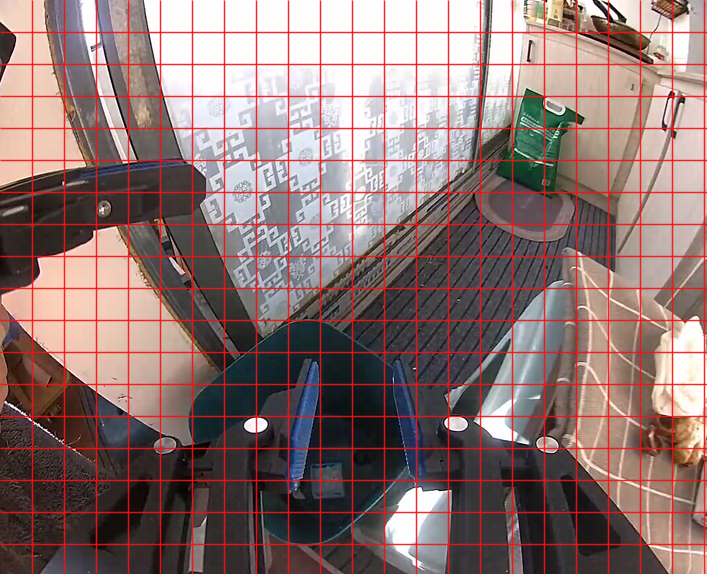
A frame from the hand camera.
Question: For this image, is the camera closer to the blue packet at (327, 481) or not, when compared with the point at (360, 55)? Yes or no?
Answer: No

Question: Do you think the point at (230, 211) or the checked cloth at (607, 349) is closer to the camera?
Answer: The checked cloth at (607, 349) is in front.

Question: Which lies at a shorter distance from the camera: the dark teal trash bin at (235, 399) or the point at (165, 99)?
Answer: That would be the point at (165, 99).

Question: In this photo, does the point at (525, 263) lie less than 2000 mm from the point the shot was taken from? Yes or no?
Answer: Yes

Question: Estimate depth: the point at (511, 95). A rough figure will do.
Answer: 1077 mm from the camera.

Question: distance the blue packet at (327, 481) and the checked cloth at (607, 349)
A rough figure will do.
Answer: It comes to 488 mm.

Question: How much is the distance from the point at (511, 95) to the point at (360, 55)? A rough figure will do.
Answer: It comes to 1131 mm.

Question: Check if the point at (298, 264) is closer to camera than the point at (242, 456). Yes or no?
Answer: No

